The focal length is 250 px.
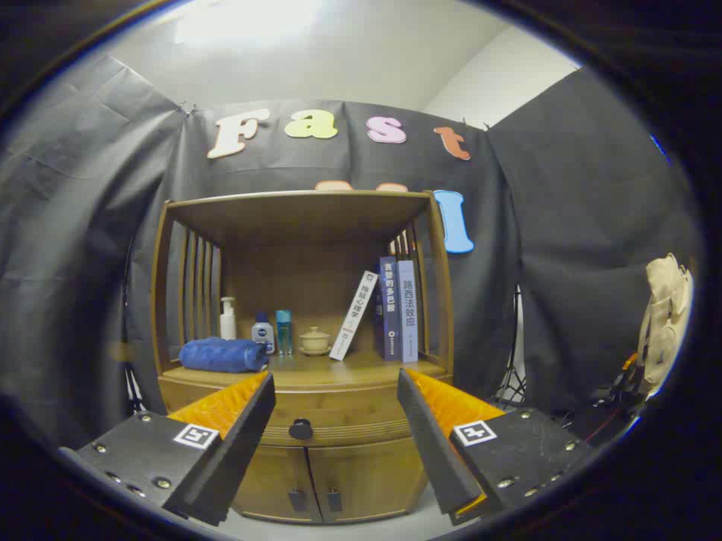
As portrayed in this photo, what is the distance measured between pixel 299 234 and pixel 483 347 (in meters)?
0.90

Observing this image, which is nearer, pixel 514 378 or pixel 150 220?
pixel 150 220

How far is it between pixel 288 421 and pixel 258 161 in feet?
3.23

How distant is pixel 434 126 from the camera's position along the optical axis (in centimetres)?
110.7

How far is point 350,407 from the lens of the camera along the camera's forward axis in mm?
345

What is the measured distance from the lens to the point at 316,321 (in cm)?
71.0

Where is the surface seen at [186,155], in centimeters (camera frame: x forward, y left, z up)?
(75.4, 73.9, 59.2)

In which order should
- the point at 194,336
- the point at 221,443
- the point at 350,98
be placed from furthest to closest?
the point at 350,98 → the point at 194,336 → the point at 221,443

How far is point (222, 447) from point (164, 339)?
43.4 centimetres

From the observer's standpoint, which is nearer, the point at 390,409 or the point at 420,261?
the point at 390,409

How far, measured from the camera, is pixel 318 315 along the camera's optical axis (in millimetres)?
715

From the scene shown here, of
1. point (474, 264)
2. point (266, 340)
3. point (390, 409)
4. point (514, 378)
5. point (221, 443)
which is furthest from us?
point (514, 378)

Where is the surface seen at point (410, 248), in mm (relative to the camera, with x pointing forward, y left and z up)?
(588, -120, 62)

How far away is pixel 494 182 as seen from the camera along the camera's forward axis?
3.375 ft

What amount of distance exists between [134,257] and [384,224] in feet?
2.78

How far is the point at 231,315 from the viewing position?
590 millimetres

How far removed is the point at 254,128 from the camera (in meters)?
0.88

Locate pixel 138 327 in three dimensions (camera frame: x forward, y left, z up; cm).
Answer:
(53.9, 73.1, -21.0)

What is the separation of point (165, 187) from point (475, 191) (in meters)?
1.34

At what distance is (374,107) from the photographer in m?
1.08

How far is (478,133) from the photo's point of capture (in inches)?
45.40

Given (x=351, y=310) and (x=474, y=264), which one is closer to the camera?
(x=351, y=310)

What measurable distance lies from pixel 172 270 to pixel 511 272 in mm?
1369
